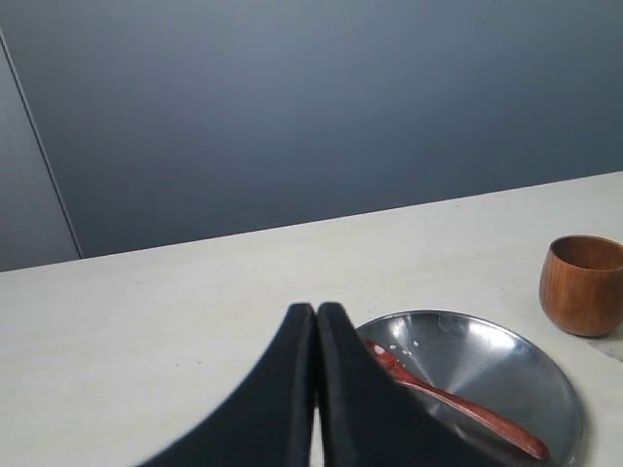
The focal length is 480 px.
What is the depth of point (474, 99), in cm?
97.2
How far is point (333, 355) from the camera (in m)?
0.09
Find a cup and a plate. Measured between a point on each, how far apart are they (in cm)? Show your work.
Cup: pixel (583, 286), depth ≈ 42.1 cm
Plate: pixel (487, 355), depth ≈ 43.4 cm
Gap across the image ≈ 10.2 cm
Depth gap = 43.4 - 42.1 = 1.3 cm
Total distance = √(gap across the image² + depth gap²) = √(10.2² + 1.3²) = 10.3 cm
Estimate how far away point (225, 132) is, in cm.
94.7
